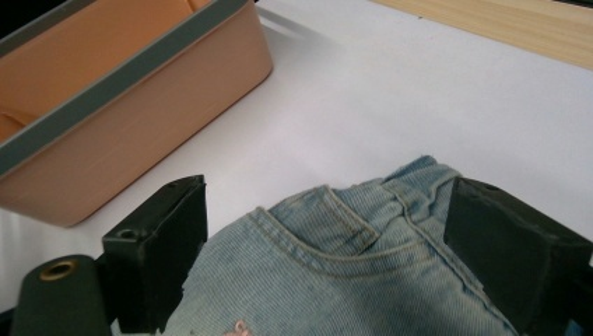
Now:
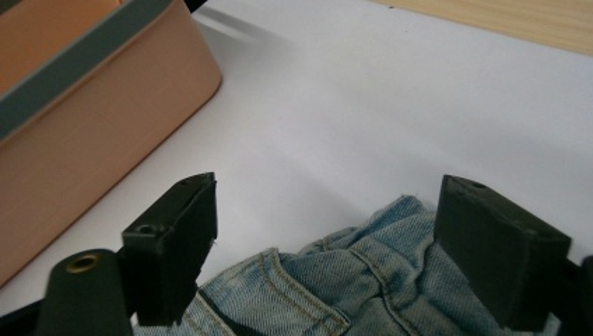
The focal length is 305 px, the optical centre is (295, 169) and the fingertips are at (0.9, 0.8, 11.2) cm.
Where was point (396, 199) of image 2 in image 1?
[417, 158]
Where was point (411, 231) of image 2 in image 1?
[428, 176]
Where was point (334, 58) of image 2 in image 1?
[369, 55]
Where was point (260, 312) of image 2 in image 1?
[314, 225]
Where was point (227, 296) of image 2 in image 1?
[289, 213]
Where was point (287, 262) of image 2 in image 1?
[336, 191]
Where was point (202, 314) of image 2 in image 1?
[270, 225]
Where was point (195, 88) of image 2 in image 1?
[252, 72]
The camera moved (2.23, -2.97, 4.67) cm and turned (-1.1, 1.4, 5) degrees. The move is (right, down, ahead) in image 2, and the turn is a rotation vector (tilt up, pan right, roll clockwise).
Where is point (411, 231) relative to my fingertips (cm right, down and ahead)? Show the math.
Same point in image 1: (428, 176)
Lens distortion: small
With the camera's turn undone = (428, 176) rotated by (1.1, -1.4, -5) degrees = (419, 159)
Parallax in y = 159 − 231 = -72 px
Pixels from centre = 159 − 169 = -10 px
Depth = (focal length × move down − pixels from centre × move ahead) / parallax = (305 × (-2.97) − (-10) × 4.67) / (-72) = (-905.85 − (-46.7)) / (-72) = -859.15 / (-72) = 11.9 cm
Right of the camera = (x − centre x) × depth / focal length = (411 − 295) × 11.9 / 305 = 4.5 cm
Down from the camera = (y − centre y) × depth / focal length = (231 − 169) × 11.9 / 305 = 2.4 cm
From the fingertips = (right, down, depth) − fingertips = (4.5, 2.4, 11.9) − (0.9, 0.8, 11.2) = (3.6, 1.6, 0.7) cm
Would closing now pinch that exact spot? maybe
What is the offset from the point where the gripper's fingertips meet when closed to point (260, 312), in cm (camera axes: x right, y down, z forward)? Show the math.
Same point in image 1: (314, 225)
Lens distortion: small
With the camera's turn undone = (314, 225) rotated by (1.1, -1.4, -5) degrees = (311, 217)
Parallax in y = 217 − 312 = -95 px
Pixels from centre = 217 − 169 = 48 px
Depth = (focal length × move down − pixels from centre × move ahead) / parallax = (305 × (-2.97) − 48 × 4.67) / (-95) = (-905.85 − 224.16) / (-95) = -1130.01 / (-95) = 11.9 cm
Right of the camera = (x − centre x) × depth / focal length = (260 − 295) × 11.9 / 305 = -1.4 cm
Down from the camera = (y − centre y) × depth / focal length = (312 − 169) × 11.9 / 305 = 5.6 cm
From the fingertips = (right, down, depth) − fingertips = (-1.4, 5.6, 11.9) − (0.9, 0.8, 11.2) = (-2.3, 4.8, 0.7) cm
Would closing now pinch that exact spot? no
